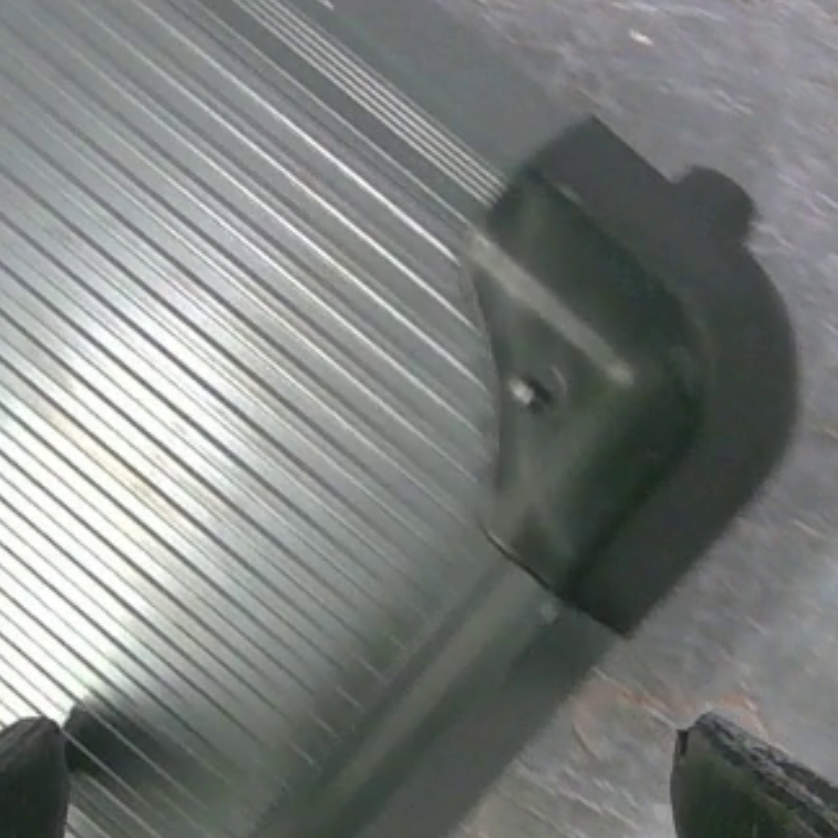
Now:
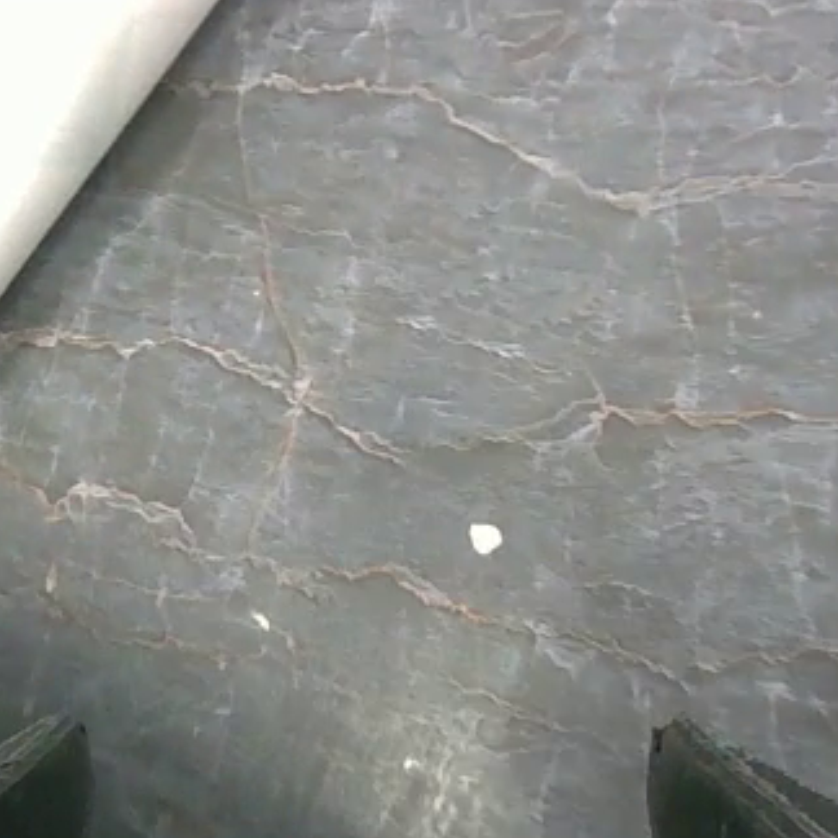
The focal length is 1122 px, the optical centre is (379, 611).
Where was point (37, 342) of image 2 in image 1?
out of view
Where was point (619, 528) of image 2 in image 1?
out of view
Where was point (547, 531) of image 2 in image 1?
out of view
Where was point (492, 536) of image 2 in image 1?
out of view
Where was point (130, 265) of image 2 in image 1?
out of view
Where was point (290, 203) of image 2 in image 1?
out of view
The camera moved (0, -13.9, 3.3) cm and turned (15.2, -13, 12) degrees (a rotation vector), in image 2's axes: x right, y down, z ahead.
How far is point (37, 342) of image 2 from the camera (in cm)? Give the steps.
Match in image 1: out of view, so can't triangulate
Estimated depth: about 28.5 cm
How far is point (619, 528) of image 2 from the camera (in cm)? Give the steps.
Match in image 1: out of view, so can't triangulate
Estimated depth: about 22.6 cm
